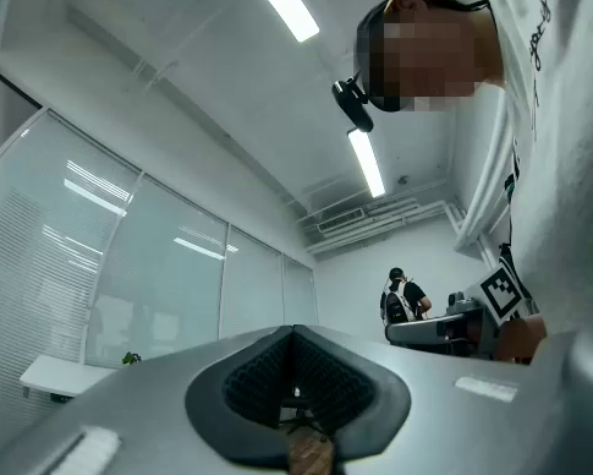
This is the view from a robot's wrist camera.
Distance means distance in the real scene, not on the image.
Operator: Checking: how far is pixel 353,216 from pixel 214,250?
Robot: 2.41 m.
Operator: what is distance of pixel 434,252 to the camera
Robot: 2.85 m.
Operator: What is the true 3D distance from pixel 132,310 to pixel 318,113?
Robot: 2.74 m.
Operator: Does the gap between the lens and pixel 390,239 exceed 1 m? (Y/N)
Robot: Y.
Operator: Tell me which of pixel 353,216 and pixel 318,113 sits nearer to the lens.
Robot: Pixel 318,113.
